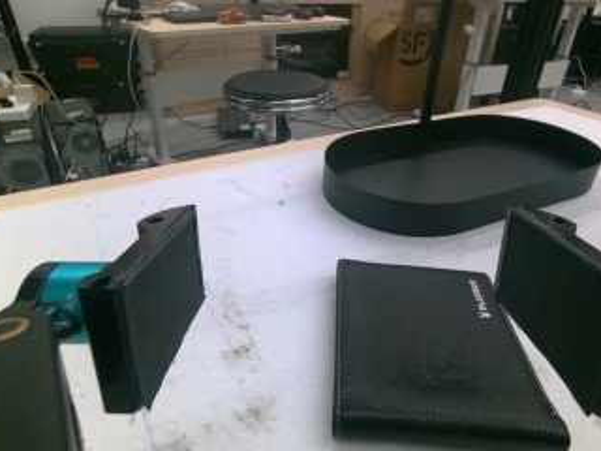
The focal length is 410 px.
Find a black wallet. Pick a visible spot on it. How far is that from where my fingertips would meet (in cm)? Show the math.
Where the fingertips would meet: pixel (348, 252), depth ≈ 11.4 cm
Black wallet: pixel (438, 386), depth ≈ 18.7 cm
Ahead = object depth - fingertip depth = 18.7 - 11.4 = 7.3 cm
Right of the fingertips ≈ 4.8 cm
Down from the fingertips ≈ 6.7 cm
Total distance = sqrt(ahead^2 + right^2 + down^2) = sqrt(7.3^2 + 4.8^2 + 6.7^2) = 11.0 cm
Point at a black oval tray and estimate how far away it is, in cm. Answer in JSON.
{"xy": [423, 179], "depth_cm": 40.1}
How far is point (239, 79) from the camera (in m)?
1.210
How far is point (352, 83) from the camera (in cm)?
284.9
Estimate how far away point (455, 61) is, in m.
2.489
